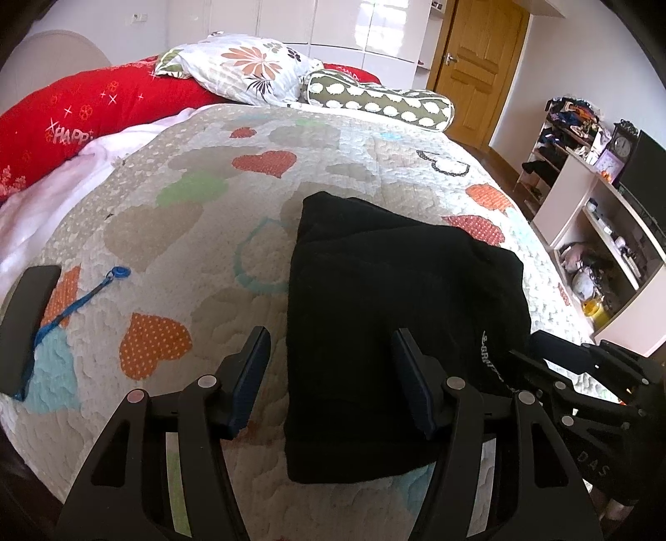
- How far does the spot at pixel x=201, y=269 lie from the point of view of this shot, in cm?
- about 19.4 centimeters
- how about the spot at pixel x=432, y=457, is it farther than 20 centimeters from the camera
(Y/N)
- N
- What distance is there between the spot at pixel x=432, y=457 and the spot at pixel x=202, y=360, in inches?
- about 5.8 inches
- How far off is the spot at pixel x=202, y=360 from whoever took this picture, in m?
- about 0.144 meters
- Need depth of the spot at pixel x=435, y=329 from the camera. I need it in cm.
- about 14.1 centimeters
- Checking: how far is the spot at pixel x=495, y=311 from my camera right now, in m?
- about 0.152 meters
